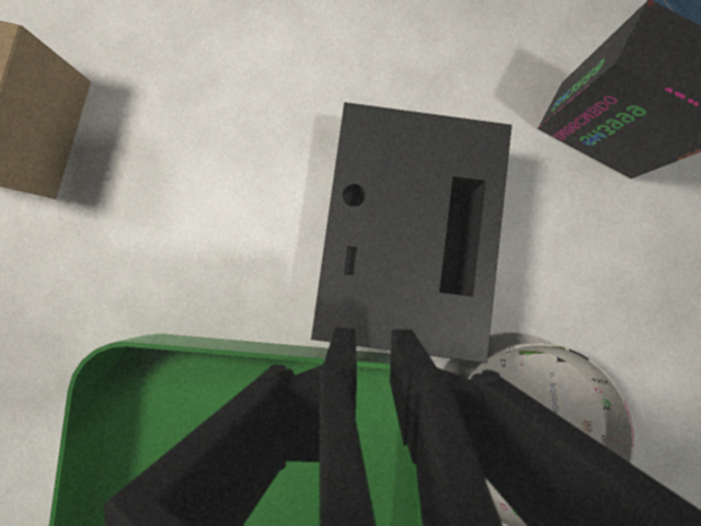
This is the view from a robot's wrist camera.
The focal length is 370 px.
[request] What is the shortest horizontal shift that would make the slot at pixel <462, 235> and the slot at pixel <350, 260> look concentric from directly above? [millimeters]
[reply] 55 mm.
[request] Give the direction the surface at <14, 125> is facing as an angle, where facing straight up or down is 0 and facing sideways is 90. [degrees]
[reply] 90°.
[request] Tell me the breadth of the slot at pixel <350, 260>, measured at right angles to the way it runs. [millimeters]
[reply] 5 mm.
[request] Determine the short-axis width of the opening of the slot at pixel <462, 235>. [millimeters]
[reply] 16 mm.
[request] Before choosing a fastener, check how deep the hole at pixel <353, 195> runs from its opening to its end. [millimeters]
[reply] 14 mm.
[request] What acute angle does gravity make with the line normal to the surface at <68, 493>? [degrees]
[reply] 90°.
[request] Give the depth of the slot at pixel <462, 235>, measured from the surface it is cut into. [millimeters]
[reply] 30 mm.
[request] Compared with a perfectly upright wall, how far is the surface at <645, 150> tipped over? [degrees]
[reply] 0°.
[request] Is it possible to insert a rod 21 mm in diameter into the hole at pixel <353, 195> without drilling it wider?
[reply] Nope.
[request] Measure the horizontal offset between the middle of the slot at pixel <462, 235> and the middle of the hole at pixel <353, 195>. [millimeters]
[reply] 55 mm.
